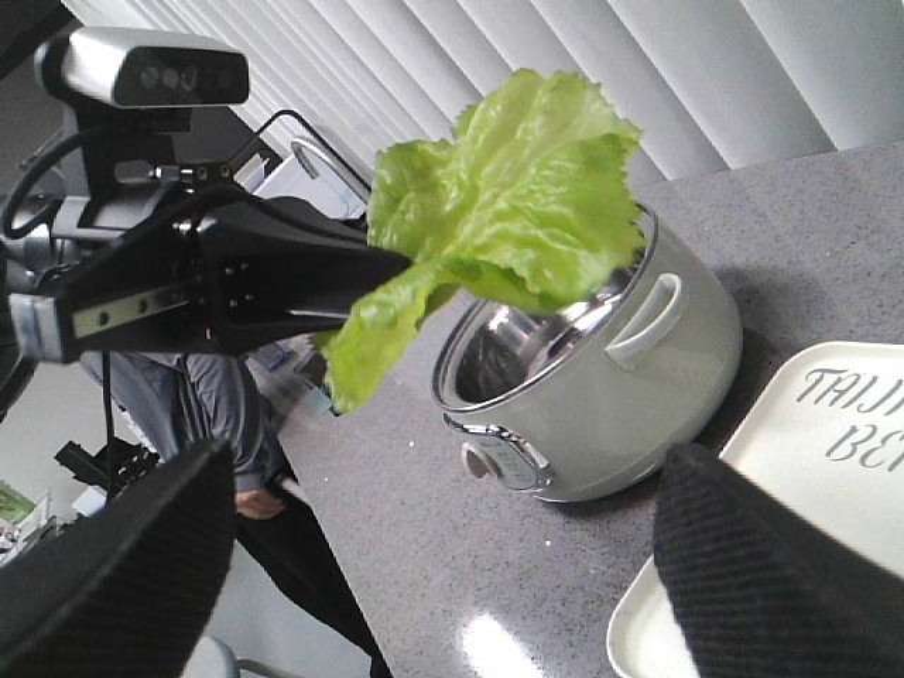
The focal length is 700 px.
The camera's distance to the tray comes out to 45.1 cm.
